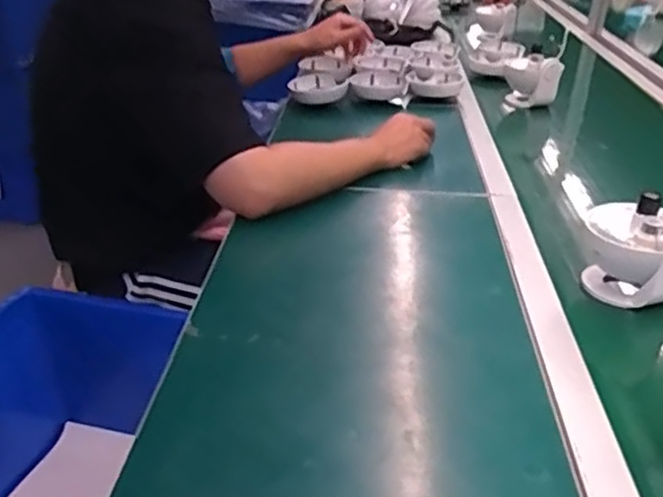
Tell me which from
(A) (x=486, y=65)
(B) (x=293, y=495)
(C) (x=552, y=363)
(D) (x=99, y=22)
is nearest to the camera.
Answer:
(B) (x=293, y=495)

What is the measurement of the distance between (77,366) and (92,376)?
0.113 feet

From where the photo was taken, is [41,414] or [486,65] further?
[486,65]

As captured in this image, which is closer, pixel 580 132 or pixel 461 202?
pixel 461 202

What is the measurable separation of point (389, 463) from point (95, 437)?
77.9 cm

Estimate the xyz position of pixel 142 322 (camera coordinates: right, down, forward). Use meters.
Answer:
(-0.307, 0.123, 1.089)

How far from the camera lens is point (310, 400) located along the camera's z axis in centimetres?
57.1

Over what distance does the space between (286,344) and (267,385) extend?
0.080 metres

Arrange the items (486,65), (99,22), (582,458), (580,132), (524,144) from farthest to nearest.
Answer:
1. (580,132)
2. (486,65)
3. (524,144)
4. (99,22)
5. (582,458)

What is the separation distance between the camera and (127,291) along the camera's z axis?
111.7 cm

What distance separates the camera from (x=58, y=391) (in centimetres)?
107.4

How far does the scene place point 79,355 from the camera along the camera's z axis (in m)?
1.057

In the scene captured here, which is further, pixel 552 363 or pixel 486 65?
pixel 486 65

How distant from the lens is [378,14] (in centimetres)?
202.5

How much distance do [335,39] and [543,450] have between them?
1.121 metres

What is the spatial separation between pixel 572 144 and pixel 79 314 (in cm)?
189.6

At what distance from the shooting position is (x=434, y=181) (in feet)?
3.544

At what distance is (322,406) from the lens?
56.5 centimetres

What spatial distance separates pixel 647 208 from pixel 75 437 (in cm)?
94.3

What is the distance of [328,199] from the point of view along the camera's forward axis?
3.256 ft

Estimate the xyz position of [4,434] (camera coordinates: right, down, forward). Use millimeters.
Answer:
(-507, 290, 1019)

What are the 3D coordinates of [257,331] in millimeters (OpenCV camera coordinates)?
(-74, 84, 668)

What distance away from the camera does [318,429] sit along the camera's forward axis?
53.9 cm
